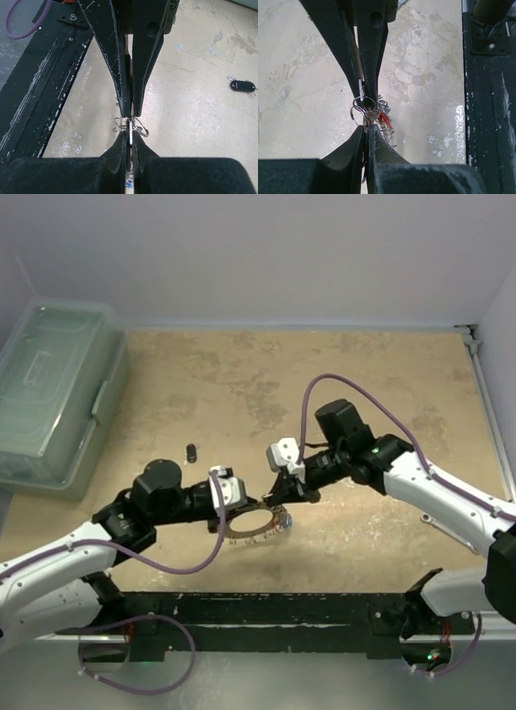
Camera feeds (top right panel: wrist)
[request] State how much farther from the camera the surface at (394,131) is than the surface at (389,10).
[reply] 159 mm
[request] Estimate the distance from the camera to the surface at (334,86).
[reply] 351 mm
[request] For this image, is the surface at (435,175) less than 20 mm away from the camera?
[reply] no
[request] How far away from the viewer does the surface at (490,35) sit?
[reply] 350 mm
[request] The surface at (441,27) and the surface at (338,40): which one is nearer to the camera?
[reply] the surface at (338,40)
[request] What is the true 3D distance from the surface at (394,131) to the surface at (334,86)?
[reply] 156 mm
